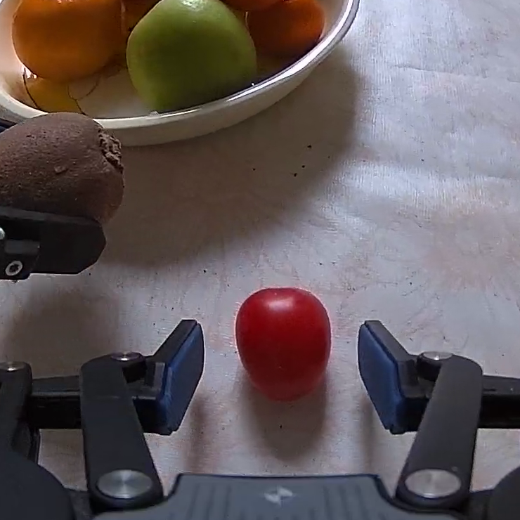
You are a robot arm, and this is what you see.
I'd like the distance from the camera to the small red tomato. Answer: I'd say 6.1 in.
Grasp planning: width of the small red tomato? Answer: 1.1 in or so.
need distance the small red tomato at (282, 329) to the white bowl at (107, 98) Answer: Just about 5.9 in.
